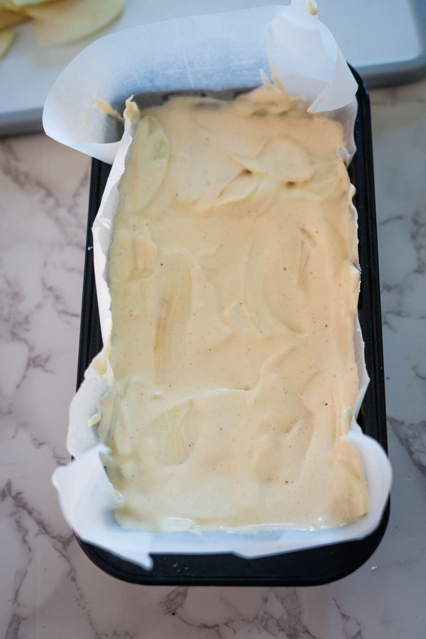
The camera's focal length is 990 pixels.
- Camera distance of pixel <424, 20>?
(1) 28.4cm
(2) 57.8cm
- 2
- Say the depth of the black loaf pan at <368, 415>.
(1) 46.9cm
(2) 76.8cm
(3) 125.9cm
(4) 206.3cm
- 1
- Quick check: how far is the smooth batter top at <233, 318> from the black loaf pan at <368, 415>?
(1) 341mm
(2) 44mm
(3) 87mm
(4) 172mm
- 3
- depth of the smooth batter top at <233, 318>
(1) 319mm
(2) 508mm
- 2
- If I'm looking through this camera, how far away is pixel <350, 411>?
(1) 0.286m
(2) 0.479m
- 2
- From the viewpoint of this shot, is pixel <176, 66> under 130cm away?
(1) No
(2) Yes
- 2
